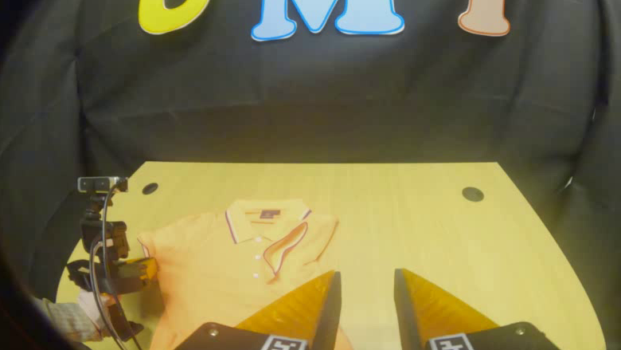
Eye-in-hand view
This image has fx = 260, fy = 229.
What is the depth separation between point (332, 257) and point (365, 75), the farther of the two? In millimeters, please.
roughly 123 mm
How much distance separates the camera from point (173, 163)? In millimeters, please.
roughly 758 mm
Is point (533, 40) less than 200 mm from the camera? (Y/N)
N
Given point (185, 19) and point (158, 182), return the one farther from the camera.
point (158, 182)
How far is point (539, 198) from where the picture was taken? In millimeters, please.
roughly 548 mm
